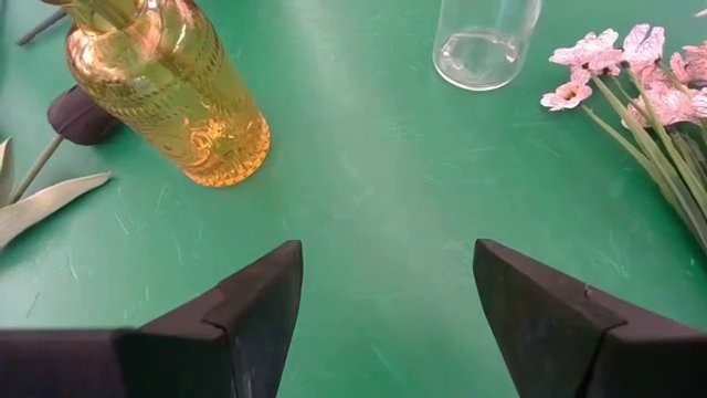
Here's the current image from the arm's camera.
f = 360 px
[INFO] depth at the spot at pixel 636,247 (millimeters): 187
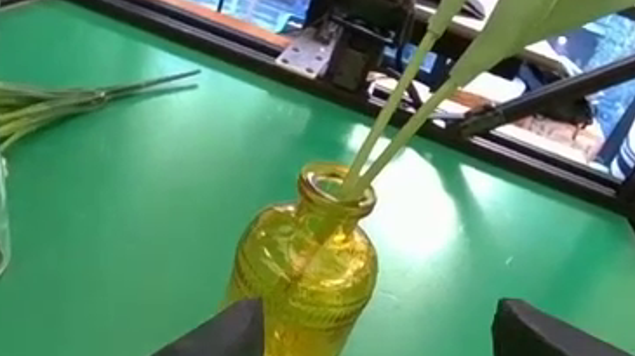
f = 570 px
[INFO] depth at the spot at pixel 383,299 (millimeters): 384
